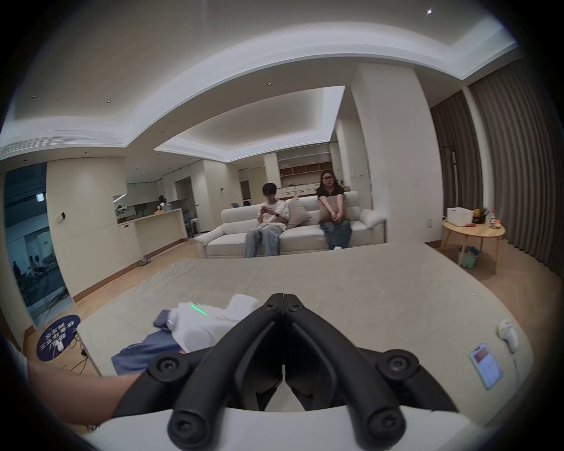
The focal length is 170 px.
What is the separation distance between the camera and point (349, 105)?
8.047 feet

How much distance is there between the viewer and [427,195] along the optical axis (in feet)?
4.664

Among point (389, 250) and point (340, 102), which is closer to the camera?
point (389, 250)

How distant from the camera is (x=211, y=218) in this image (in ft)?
16.656

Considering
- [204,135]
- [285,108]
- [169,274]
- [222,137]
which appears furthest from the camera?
[222,137]

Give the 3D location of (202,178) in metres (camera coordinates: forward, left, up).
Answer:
(4.801, 2.509, 1.517)

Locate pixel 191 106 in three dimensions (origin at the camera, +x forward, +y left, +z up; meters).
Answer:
(1.729, 1.261, 1.680)

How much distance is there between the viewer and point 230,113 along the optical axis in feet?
8.933

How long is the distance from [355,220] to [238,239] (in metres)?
1.697

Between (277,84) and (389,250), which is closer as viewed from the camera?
(389,250)

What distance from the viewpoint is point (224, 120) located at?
9.772ft

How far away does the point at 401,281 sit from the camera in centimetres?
56.8

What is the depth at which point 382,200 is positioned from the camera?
173.7 centimetres

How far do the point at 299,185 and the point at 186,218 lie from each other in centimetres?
406.8

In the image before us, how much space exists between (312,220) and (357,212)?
2.224 ft

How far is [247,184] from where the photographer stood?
699.7 cm

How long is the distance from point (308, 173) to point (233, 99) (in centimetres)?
401.4

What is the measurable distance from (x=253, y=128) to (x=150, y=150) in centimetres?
254.7

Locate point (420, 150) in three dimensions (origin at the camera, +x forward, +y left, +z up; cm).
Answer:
(132.0, -155.9, 84.2)

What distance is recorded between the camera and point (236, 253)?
2.266m

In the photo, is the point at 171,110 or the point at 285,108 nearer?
the point at 171,110

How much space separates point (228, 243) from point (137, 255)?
2.344 m

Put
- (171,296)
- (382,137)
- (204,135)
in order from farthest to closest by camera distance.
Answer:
1. (204,135)
2. (382,137)
3. (171,296)
